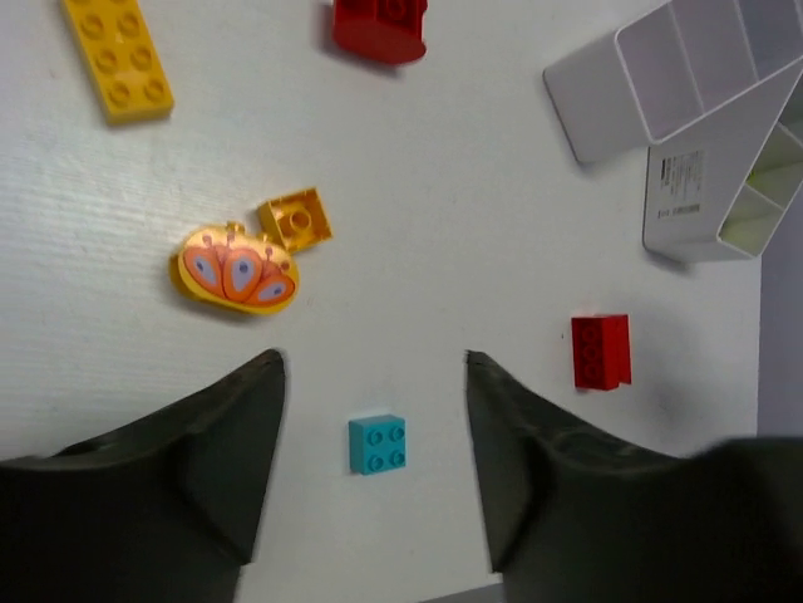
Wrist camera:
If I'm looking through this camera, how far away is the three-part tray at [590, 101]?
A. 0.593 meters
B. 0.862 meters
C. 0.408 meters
C. 0.408 meters
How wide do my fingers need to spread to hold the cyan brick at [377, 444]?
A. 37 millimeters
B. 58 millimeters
A. 37 millimeters
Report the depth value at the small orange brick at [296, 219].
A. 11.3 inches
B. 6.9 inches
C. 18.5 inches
A. 11.3 inches
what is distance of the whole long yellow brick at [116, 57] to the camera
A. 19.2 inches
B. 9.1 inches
B. 9.1 inches
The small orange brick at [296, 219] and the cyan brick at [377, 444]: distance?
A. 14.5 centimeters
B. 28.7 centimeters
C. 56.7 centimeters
A. 14.5 centimeters
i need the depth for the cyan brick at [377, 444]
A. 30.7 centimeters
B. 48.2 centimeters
A. 30.7 centimeters
